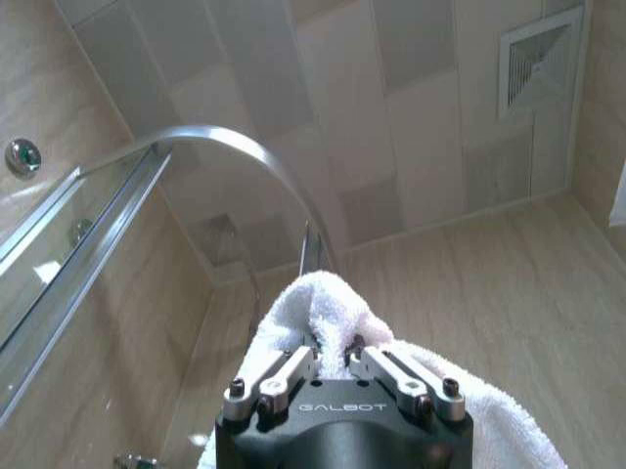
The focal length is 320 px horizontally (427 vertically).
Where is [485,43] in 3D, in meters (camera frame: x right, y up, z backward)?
(0.697, 0.605, -1.312)

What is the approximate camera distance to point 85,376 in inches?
45.69

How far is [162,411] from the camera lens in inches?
57.74

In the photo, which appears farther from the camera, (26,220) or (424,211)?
(424,211)

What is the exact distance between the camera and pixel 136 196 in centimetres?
96.5

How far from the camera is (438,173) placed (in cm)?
159.7

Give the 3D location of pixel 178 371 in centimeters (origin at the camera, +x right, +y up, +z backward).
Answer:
(-70.1, -50.6, -160.5)

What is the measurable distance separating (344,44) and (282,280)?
1001 millimetres

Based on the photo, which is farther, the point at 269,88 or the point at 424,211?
the point at 424,211

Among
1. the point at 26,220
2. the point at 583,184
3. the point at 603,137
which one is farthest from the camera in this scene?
the point at 583,184

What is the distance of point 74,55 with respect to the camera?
135.9 centimetres

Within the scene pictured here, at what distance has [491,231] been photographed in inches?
63.27

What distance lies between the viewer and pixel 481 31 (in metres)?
1.292

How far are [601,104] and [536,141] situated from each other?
0.252m

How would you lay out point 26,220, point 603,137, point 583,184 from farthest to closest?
point 583,184
point 603,137
point 26,220

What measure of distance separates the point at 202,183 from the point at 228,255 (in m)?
0.350

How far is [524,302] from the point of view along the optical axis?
4.361 ft

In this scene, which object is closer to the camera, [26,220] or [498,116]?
[26,220]

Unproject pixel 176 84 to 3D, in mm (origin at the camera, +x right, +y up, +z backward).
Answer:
(-637, 525, -1441)

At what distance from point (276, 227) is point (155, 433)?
0.932 meters

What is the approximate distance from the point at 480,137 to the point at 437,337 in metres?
0.737

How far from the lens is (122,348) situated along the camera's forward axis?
1.331m

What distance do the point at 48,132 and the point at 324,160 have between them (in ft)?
3.694
